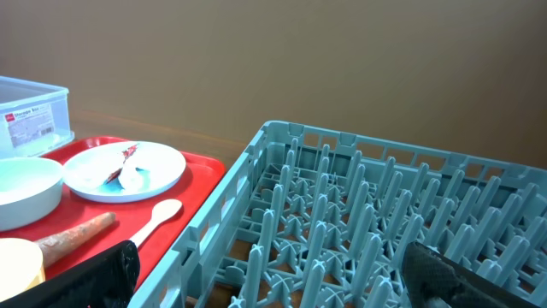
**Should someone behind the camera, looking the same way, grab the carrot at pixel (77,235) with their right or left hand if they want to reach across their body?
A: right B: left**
A

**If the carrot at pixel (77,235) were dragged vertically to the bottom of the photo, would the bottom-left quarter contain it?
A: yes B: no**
A

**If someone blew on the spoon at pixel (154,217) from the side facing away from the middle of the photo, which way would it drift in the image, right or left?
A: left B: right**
B

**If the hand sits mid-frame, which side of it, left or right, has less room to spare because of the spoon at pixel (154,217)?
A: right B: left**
B

